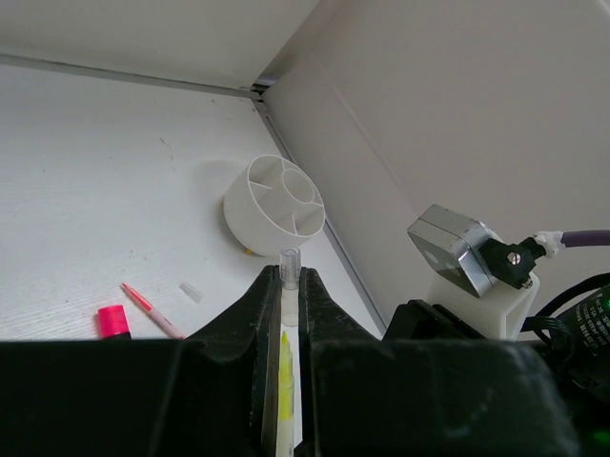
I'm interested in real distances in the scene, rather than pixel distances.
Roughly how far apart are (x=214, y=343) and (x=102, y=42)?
63.5cm

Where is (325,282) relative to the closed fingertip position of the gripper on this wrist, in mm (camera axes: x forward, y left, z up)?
(529, -38, -72)

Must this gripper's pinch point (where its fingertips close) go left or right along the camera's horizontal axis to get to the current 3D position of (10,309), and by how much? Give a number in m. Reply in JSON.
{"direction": "left", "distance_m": 0.281}

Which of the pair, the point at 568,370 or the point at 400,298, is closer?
the point at 568,370

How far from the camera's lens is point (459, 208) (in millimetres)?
671

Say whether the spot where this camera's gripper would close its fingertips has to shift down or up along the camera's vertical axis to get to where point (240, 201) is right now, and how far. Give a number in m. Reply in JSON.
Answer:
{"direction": "up", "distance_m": 0.063}

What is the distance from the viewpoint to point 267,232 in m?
0.536

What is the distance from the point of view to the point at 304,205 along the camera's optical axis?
1.852 ft

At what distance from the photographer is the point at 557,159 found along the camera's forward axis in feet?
1.894

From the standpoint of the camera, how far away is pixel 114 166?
1.669 ft

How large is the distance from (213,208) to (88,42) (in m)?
0.299

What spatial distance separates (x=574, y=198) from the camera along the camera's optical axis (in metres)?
0.573

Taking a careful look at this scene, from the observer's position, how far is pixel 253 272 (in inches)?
22.81

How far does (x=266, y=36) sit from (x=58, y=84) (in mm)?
373

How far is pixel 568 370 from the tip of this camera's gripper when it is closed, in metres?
0.171

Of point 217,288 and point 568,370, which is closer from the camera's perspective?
point 568,370

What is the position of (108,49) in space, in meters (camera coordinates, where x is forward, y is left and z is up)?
(0.565, 0.306, 0.284)

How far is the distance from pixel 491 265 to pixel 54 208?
0.458 meters

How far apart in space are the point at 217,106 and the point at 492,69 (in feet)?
1.618

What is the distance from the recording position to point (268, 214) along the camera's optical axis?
22.39 inches

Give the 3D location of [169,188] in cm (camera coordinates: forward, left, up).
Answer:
(55.1, 20.5, 6.8)

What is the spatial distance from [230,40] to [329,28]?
0.230 metres

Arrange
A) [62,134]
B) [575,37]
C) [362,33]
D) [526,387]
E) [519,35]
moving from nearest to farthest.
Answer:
[526,387] < [62,134] < [575,37] < [519,35] < [362,33]

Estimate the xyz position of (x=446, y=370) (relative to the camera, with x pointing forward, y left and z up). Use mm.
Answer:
(32, -12, -12)

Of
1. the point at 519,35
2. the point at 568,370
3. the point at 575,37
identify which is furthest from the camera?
the point at 519,35

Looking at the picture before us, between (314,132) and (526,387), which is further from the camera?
(314,132)

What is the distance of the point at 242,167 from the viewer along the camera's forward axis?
684 mm
